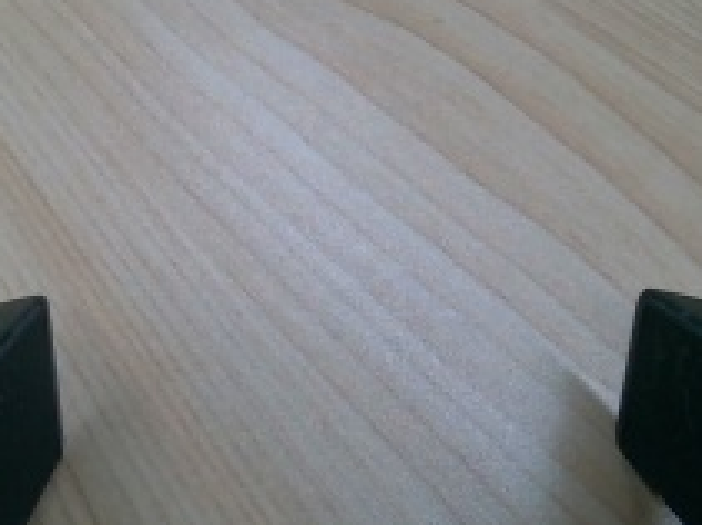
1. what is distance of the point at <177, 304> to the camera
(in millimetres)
112 mm or so.
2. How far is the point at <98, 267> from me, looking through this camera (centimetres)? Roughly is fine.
The point at <98, 267> sits about 11 cm away.
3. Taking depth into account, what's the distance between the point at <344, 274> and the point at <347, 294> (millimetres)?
Looks like 4 mm.
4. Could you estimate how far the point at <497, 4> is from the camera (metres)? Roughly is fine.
It's about 0.15 m away.
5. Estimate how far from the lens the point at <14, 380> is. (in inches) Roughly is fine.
I'd say 3 in.
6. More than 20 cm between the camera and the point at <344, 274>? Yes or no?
no
